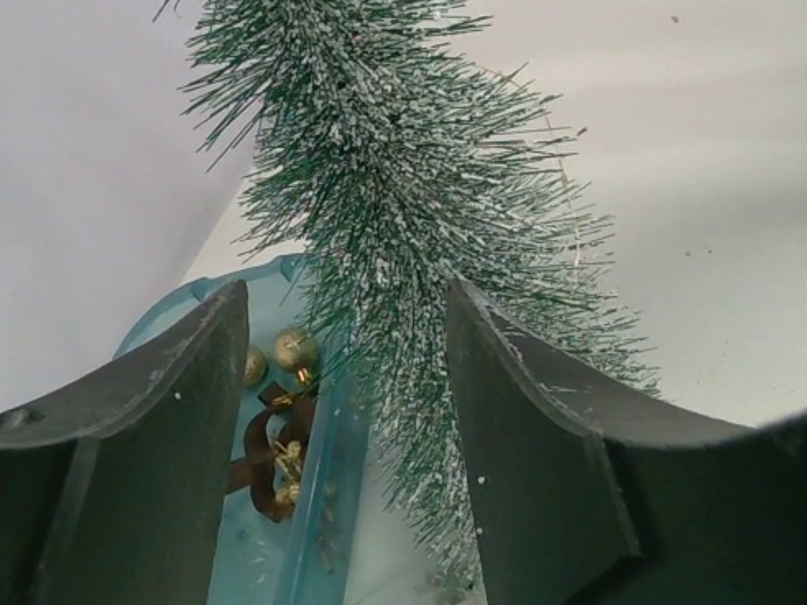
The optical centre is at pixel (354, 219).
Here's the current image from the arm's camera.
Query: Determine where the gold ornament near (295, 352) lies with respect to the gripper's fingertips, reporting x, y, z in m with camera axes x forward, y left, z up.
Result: [0.362, 0.045, -0.089]
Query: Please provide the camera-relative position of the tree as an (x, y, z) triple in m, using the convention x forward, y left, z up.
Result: [0.195, -0.016, 0.018]
